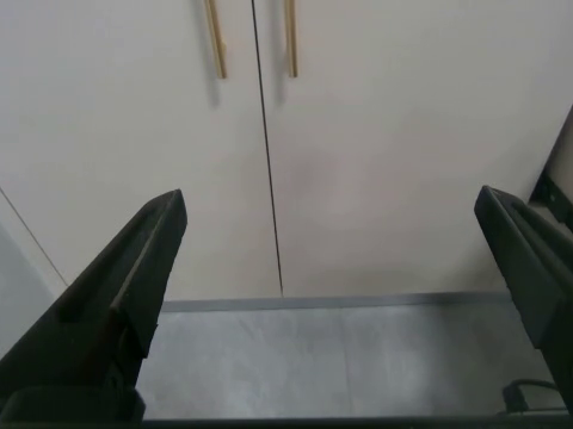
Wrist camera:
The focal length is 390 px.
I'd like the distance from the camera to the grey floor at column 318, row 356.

Roughly 0.803 m.

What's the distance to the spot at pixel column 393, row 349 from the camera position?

Roughly 0.807 m.

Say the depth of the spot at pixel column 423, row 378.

Roughly 0.755 m.

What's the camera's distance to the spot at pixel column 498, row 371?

Roughly 0.760 m.

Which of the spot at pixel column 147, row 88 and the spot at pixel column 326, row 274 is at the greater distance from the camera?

The spot at pixel column 326, row 274.

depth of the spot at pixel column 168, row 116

Roughly 0.520 m.

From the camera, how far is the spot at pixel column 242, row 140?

Roughly 0.545 m.

